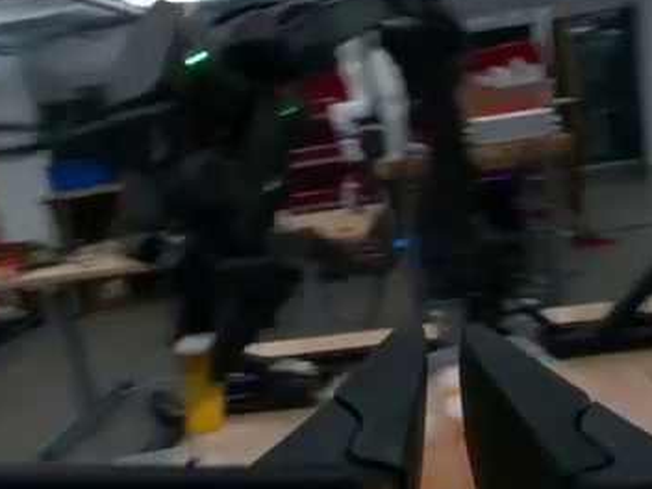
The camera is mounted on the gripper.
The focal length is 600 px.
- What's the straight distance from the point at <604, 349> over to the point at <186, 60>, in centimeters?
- 59.1 cm
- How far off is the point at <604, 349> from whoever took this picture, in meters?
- 0.708 m
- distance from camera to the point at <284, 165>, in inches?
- 17.2 in
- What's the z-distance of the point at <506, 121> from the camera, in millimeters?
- 2333 mm
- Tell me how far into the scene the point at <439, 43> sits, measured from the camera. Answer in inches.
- 24.7 in
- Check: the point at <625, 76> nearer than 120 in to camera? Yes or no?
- No
